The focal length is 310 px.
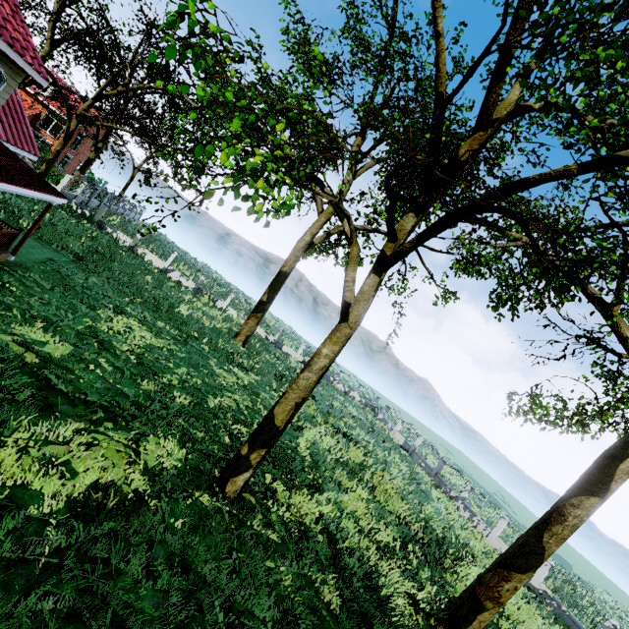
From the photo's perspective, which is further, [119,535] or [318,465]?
[318,465]

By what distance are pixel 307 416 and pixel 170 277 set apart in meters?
19.0

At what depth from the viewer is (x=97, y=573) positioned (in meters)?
5.11

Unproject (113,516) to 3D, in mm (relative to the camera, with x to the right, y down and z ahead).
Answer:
(-3899, 3918, 6102)

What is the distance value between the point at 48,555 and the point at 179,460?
3.86m

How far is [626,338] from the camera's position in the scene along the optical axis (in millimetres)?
10453

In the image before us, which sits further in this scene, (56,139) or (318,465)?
(56,139)

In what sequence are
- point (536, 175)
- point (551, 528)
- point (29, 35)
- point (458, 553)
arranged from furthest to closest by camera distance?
1. point (458, 553)
2. point (29, 35)
3. point (551, 528)
4. point (536, 175)

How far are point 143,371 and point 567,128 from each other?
13.2 m

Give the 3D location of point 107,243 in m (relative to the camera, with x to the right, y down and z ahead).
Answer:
(-15.23, -5.25, 23.16)

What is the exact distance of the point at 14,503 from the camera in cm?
518

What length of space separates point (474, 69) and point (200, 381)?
569 inches

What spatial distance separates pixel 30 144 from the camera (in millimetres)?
15219

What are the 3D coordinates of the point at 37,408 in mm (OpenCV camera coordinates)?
(-6093, 2067, 6926)

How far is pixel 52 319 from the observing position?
1056 cm

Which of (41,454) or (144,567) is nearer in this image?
(144,567)

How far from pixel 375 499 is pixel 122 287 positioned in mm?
17859

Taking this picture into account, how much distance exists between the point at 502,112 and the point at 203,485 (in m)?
13.3

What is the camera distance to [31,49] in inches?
426

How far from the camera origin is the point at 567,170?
6.20m

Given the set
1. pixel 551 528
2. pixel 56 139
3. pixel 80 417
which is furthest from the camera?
pixel 56 139

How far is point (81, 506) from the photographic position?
5.86 meters

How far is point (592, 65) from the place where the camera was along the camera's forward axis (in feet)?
16.7
